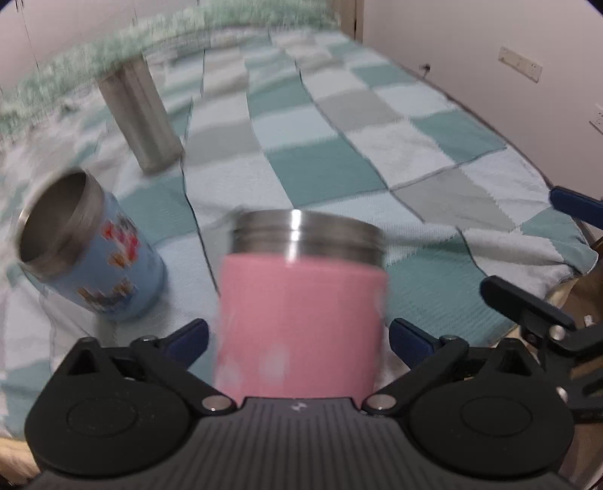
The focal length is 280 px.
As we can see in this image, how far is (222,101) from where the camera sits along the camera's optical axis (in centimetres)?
41.5

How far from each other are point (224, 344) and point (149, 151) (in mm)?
298

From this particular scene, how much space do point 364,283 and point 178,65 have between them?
0.80 metres

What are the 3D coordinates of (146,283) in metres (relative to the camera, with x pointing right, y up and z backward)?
(-0.118, -0.024, -0.192)

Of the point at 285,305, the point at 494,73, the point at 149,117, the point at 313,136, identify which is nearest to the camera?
the point at 285,305

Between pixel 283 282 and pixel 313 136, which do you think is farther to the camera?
pixel 313 136

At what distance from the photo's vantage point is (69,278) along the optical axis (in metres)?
0.13

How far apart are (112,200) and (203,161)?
0.17 m

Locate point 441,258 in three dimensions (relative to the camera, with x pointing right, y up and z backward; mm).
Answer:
(117, -5, -214)

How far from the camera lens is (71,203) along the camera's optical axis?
15.8 cm

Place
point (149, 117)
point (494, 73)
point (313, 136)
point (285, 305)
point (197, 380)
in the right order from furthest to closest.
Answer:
point (494, 73) > point (313, 136) > point (149, 117) > point (285, 305) > point (197, 380)

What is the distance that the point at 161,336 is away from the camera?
0.631ft

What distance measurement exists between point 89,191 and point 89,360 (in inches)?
4.24

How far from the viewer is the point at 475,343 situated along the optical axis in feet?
0.54

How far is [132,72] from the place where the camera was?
0.727 ft

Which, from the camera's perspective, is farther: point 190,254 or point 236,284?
point 190,254

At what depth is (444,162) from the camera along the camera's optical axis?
0.935 feet

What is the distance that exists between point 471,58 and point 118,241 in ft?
5.56

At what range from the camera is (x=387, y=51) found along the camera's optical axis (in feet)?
5.43

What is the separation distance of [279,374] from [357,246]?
54 millimetres

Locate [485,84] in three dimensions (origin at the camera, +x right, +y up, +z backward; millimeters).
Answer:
(962, 868, -1038)

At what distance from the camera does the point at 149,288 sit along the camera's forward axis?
0.20 meters
